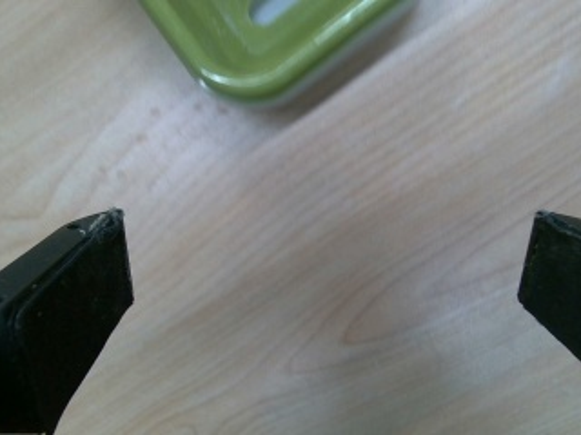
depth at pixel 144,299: 170 millimeters
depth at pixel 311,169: 155 millimeters
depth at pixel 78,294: 71 millimeters
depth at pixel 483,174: 151 millimeters
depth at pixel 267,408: 175 millimeters
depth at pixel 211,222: 162 millimeters
